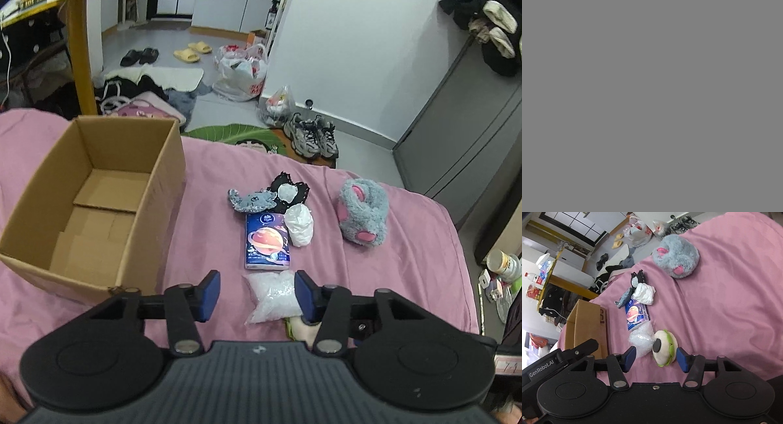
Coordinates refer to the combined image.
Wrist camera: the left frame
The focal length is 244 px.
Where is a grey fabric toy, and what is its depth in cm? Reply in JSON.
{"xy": [251, 202], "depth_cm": 30.7}
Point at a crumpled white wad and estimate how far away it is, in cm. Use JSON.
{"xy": [299, 225], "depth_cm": 28.6}
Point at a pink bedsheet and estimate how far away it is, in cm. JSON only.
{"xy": [391, 277], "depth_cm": 30.7}
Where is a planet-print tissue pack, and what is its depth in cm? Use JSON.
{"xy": [267, 243], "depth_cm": 28.1}
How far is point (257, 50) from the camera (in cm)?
111.0
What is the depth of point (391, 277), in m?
0.308
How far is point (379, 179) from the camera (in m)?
1.171
